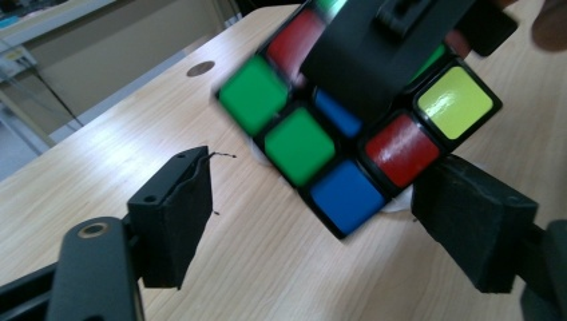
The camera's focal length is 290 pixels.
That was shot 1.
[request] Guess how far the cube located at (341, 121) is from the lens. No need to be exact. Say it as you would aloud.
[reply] Nine centimetres.
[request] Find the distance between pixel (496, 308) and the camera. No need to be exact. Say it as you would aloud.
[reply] Fourteen centimetres.
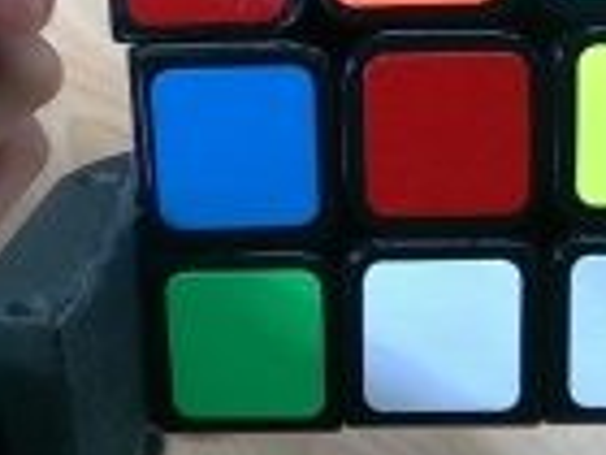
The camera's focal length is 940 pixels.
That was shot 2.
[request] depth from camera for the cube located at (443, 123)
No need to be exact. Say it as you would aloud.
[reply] Eight centimetres.
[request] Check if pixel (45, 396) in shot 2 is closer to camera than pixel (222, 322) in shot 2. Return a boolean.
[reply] True
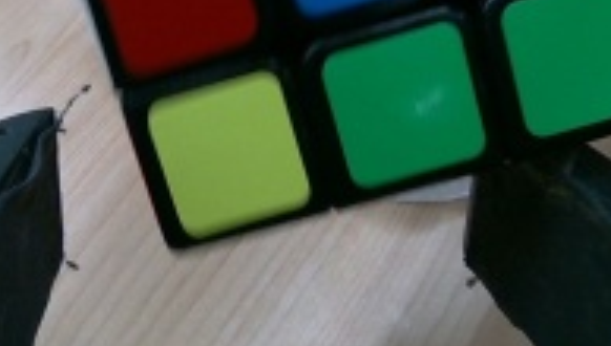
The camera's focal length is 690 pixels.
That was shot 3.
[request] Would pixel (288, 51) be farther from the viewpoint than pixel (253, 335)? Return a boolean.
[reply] False
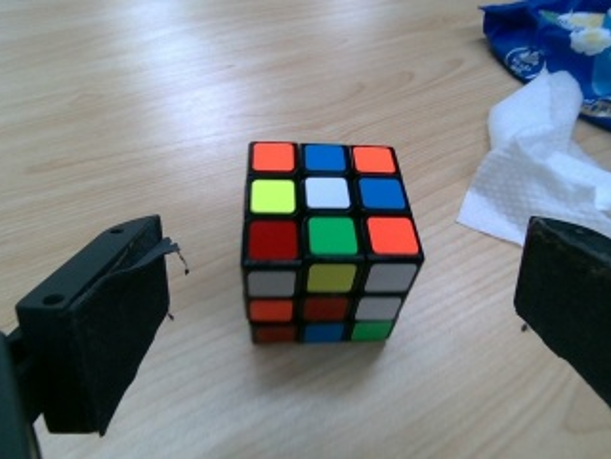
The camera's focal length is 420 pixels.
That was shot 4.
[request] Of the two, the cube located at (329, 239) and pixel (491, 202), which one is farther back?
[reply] Pixel (491, 202).
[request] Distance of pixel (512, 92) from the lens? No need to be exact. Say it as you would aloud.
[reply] Thirty centimetres.
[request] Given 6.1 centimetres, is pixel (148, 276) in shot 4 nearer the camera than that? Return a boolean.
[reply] False
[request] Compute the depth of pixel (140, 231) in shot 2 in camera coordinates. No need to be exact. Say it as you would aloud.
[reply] Nine centimetres.
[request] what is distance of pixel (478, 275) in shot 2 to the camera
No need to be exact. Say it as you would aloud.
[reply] Nine centimetres.
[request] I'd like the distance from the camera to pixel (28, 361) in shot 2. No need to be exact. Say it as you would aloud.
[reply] Seven centimetres.
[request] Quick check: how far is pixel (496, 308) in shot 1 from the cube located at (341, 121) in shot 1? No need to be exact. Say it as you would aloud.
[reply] Thirteen centimetres.
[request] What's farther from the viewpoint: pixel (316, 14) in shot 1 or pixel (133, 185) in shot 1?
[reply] Pixel (133, 185) in shot 1.
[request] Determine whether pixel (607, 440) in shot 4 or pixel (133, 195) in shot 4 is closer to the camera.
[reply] Pixel (607, 440) in shot 4.
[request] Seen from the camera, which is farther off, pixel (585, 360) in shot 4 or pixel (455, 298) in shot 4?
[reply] Pixel (455, 298) in shot 4.
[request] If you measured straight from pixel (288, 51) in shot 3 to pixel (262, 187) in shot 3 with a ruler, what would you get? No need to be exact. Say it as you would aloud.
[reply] Two centimetres.
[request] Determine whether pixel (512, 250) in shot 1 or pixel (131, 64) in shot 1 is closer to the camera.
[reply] Pixel (512, 250) in shot 1.
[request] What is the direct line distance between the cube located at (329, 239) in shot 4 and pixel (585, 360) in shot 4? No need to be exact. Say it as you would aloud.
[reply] Seven centimetres.
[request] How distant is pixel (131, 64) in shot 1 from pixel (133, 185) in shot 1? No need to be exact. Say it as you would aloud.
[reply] One hundred forty-seven centimetres.
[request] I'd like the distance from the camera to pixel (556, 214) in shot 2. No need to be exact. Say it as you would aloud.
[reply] Nine centimetres.
